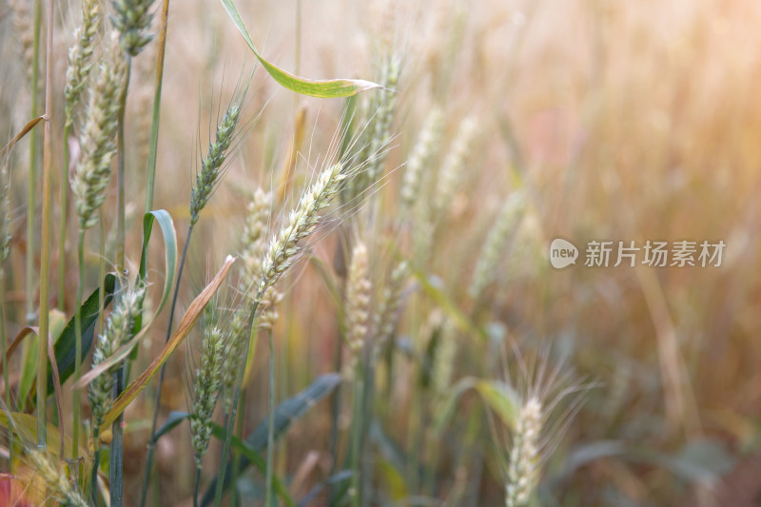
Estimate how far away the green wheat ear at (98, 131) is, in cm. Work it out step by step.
Opposite edges: (117, 36), (81, 228)
True span ~ 16.5 cm
Span in pixels = sqrt((117 - 81)**2 + (228 - 36)**2) = 195 px
Focal length ~ 590 px
Depth = focal length * true span / span in pixels = 590 * 16.5 / 195 = 49.9 cm
